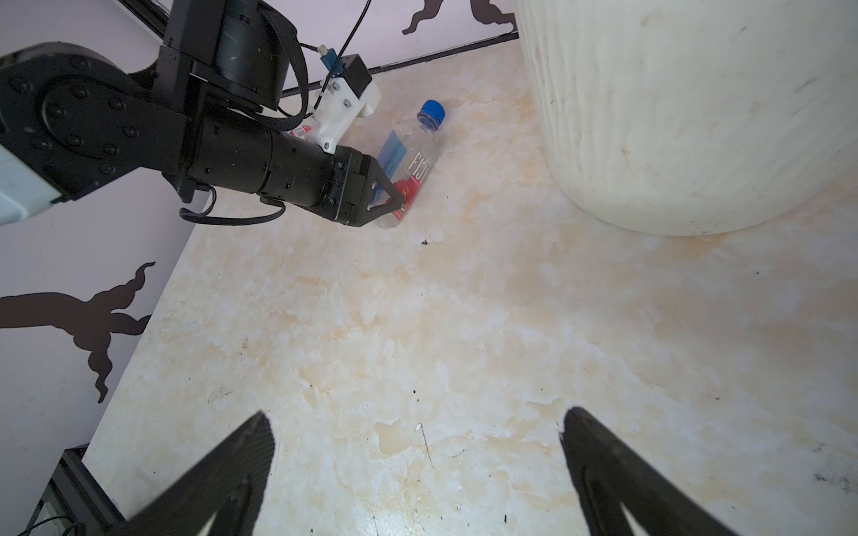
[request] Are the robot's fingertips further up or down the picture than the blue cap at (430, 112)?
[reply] Down.
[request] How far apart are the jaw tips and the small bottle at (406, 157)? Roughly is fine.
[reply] Roughly 33 cm.
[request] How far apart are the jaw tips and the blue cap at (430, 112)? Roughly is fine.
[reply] Roughly 37 cm.
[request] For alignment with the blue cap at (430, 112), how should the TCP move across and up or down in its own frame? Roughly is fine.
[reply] Right 1 cm, then up 7 cm.
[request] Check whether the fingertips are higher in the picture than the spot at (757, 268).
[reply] No.
